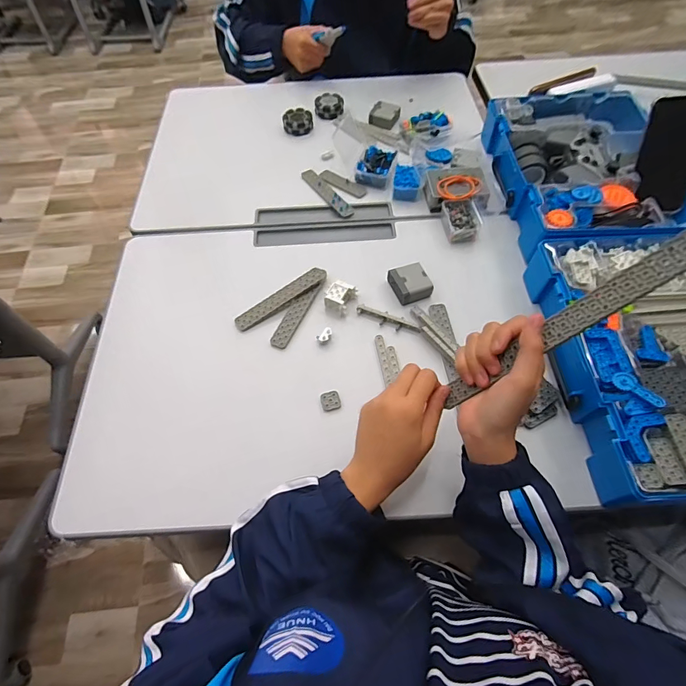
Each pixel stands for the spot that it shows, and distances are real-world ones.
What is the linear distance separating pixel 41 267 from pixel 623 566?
6.291 ft

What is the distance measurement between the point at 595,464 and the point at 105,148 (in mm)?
2371

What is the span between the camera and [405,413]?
1.209ft

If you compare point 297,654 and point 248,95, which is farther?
point 248,95

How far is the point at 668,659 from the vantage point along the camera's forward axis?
0.739ft

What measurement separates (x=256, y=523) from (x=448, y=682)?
25.0 centimetres

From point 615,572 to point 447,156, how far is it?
77.2 cm

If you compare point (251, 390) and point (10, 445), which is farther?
point (10, 445)

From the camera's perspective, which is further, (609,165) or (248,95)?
(248,95)

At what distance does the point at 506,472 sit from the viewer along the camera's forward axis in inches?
13.55

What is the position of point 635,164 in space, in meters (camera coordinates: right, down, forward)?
(0.476, -0.286, 0.684)

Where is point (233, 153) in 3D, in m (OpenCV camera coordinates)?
(-0.223, -0.375, 0.825)

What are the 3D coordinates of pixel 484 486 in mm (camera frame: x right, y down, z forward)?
(132, 137, 360)

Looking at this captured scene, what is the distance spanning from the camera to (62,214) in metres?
1.620

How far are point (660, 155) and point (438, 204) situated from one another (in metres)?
0.340

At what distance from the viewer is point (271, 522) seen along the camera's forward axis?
15.53 inches

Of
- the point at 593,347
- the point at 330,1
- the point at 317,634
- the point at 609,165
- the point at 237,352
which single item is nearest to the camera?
the point at 317,634

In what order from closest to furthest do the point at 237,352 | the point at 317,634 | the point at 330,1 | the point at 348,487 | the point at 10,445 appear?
the point at 317,634, the point at 348,487, the point at 237,352, the point at 330,1, the point at 10,445

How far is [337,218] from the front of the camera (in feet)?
2.344

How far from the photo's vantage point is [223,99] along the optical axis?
0.969m

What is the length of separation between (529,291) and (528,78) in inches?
23.21

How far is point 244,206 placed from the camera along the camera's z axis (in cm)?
73.6

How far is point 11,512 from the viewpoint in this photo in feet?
3.450
